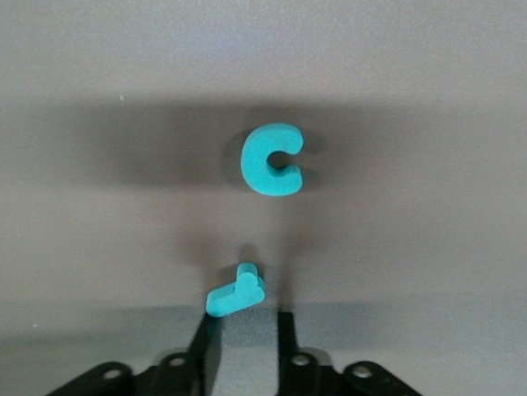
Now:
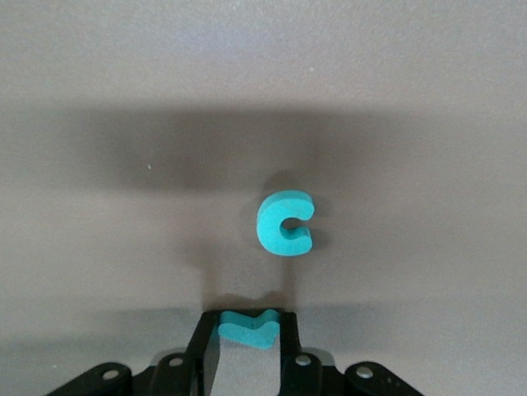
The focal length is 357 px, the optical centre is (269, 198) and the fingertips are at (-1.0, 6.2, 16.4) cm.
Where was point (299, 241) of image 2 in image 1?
[288, 179]
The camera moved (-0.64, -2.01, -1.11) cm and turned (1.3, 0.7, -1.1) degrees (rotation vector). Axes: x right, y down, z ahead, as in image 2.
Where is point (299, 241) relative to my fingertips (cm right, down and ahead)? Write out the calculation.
Match in image 1: (288, 179)
Lens distortion: small
Corrected for the turn = (288, 179) rotated by (-1.3, -0.7, 1.1) degrees = (284, 187)
Shift in y = 187 − 241 = -54 px
Pixels from centre = 187 − 198 = -11 px
Depth = (focal length × move down − pixels from centre × move ahead) ÷ shift = (357 × (-2.01) − (-11) × (-1.11)) ÷ (-54) = (-717.57 − 12.21) ÷ (-54) = -729.78 ÷ (-54) = 13.5 cm
Right of the camera = (x − centre x) × depth ÷ focal length = (299 − 269) × 13.5 ÷ 357 = 1.1 cm
Down from the camera = (y − centre y) × depth ÷ focal length = (241 − 198) × 13.5 ÷ 357 = 1.6 cm
From the fingertips = (right, down, depth) − fingertips = (1.1, 1.6, 13.5) − (-1.0, 6.2, 16.4) = (2.1, -4.6, -2.9) cm
If I closed now, would that point be between the fingertips? no
